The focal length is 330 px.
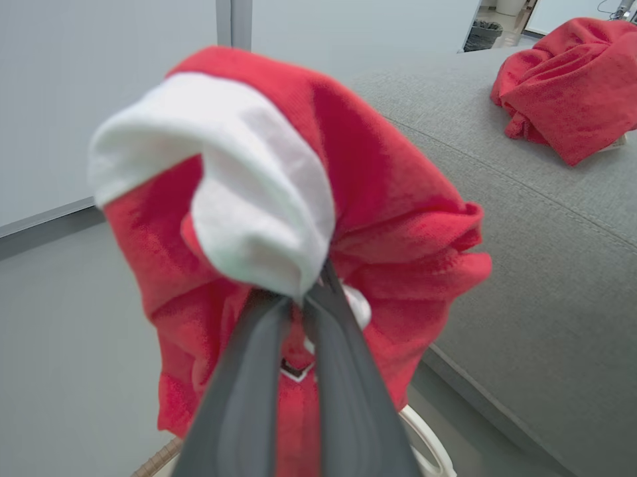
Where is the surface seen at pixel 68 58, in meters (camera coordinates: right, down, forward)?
(-0.353, -0.256, 0.410)

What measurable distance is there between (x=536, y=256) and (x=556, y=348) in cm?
8.4

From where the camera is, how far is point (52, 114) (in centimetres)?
43.2

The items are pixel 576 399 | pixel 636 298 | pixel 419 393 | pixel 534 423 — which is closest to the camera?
pixel 636 298

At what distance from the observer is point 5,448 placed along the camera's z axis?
33.6 cm

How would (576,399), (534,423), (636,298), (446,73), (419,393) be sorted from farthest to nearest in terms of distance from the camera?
(419,393) > (446,73) > (534,423) > (576,399) > (636,298)

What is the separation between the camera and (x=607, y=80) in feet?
0.852

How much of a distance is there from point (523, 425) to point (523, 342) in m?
0.110

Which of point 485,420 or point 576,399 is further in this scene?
point 485,420

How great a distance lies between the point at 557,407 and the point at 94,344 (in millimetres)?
561

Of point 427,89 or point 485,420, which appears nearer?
point 427,89

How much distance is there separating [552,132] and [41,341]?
26.11 inches

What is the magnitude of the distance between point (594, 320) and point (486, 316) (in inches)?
3.28

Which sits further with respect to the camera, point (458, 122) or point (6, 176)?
point (6, 176)

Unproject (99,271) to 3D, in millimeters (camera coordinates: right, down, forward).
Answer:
(-378, 59, 526)

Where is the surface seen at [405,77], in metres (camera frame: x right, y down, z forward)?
(0.110, -0.205, 0.412)

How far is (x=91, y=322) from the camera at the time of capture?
1.521 feet

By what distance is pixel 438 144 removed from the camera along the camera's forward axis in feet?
1.114

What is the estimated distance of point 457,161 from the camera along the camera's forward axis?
328 millimetres

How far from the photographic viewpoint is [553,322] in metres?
0.296

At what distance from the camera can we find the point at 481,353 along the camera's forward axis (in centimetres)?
35.7

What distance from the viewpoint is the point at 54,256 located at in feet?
1.739

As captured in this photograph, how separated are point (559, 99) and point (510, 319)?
0.197 metres
